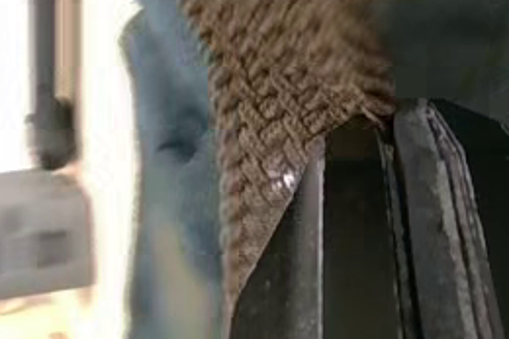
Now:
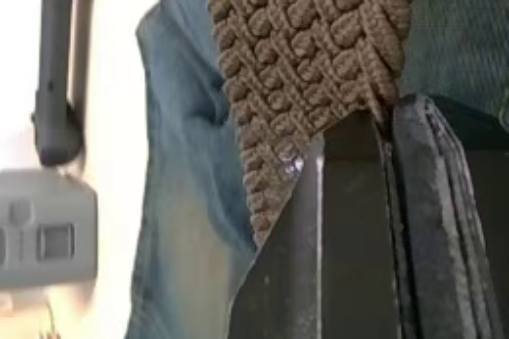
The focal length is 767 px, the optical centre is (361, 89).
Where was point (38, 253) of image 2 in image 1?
[35, 260]
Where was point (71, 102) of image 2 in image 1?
[65, 103]
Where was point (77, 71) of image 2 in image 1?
[69, 71]
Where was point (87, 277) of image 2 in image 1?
[85, 282]
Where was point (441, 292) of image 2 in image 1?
on the gripper
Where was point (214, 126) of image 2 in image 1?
[190, 152]
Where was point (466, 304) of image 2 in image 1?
on the gripper
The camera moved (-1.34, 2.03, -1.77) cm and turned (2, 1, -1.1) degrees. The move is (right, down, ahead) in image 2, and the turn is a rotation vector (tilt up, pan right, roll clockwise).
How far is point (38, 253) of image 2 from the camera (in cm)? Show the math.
Same point in image 1: (35, 260)
Lens distortion: small
With the camera's turn undone = (35, 260) rotated by (-2, -1, 1.1) degrees = (13, 283)
Parallax in y = 283 − 253 = 30 px
Pixels from centre = 283 − 89 = 194 px
Depth = (focal length × move down − pixels from centre × move ahead) / parallax = (767 × 2.03 − 194 × (-1.77)) / 30 = (1557.01 − (-343.38)) / 30 = 1900.39 / 30 = 63.3 cm
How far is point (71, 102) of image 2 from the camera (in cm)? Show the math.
Same point in image 1: (65, 103)
Lens distortion: small
With the camera's turn undone = (65, 103) rotated by (-2, -1, 1.1) degrees = (49, 124)
Parallax in x = 49 − 71 = -22 px
Pixels from centre = 49 − 361 = -312 px
Depth = (focal length × move right − pixels from centre × move ahead) / parallax = (767 × (-1.34) − (-312) × (-1.77)) / (-22) = (-1027.78 − 552.24) / (-22) = -1580.02 / (-22) = 71.8 cm
